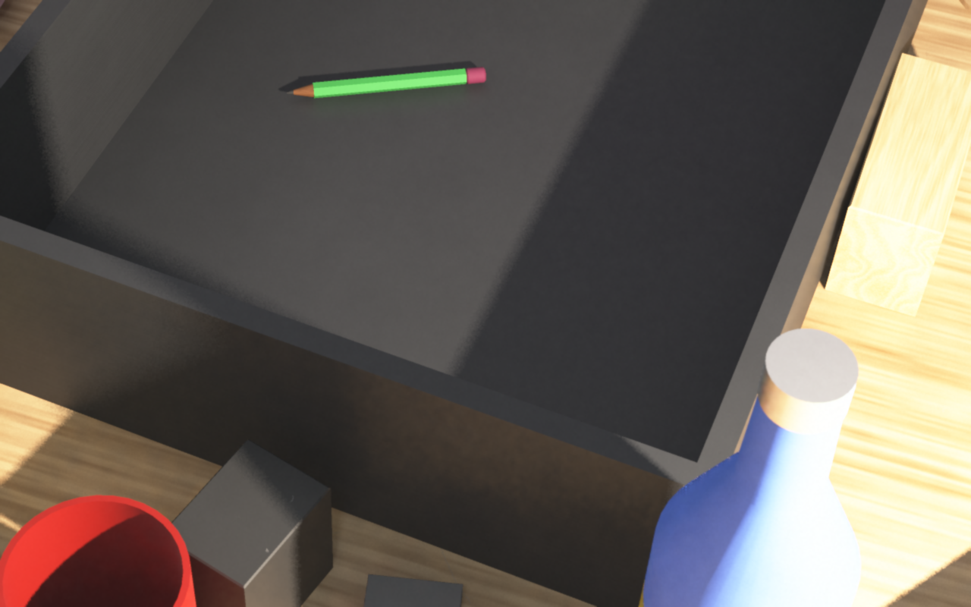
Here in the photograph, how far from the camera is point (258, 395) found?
893 mm

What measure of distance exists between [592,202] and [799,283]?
0.673 ft

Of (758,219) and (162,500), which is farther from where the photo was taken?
(758,219)

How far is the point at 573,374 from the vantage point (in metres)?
0.994

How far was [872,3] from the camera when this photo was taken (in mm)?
1176

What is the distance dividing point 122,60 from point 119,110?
31 millimetres

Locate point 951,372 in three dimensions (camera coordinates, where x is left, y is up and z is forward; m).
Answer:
(-0.240, -0.035, 1.010)

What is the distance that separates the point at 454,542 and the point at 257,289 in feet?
0.610

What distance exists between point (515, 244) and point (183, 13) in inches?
9.50

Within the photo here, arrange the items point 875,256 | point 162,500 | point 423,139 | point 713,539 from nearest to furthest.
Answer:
point 713,539 < point 162,500 < point 875,256 < point 423,139

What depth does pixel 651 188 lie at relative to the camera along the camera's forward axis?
1075mm

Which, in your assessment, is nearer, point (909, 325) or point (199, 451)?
point (199, 451)

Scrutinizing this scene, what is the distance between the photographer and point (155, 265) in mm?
1026

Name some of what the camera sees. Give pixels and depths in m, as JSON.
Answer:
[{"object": "block", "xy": [905, 187], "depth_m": 0.997}]

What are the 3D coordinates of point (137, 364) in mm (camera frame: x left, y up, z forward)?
(162, -28, 914)

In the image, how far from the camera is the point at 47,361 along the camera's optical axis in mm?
944

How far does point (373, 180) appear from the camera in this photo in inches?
42.12

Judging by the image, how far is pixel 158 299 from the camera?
86.6cm
